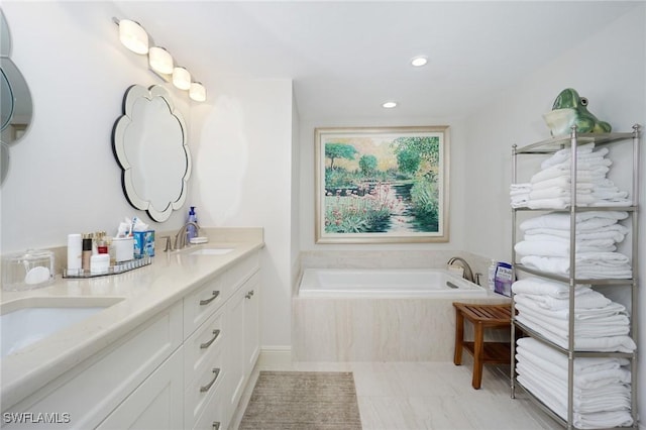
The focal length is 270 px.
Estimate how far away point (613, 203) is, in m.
1.39
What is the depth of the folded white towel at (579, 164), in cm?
143.8
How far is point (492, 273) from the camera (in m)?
2.42
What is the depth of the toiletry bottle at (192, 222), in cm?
209.6
